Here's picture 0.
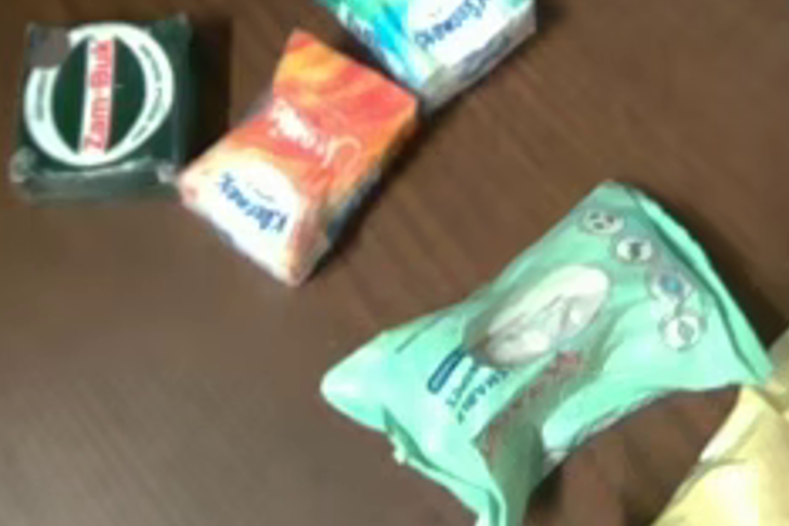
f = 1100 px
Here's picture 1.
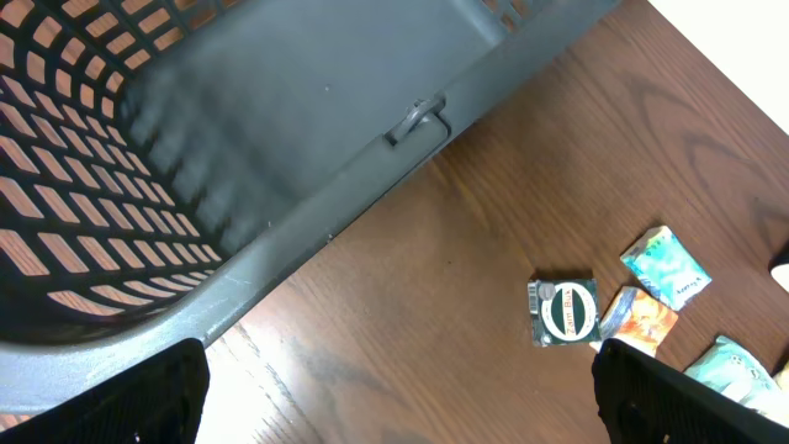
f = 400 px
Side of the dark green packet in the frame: right.
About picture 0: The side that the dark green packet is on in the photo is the left.
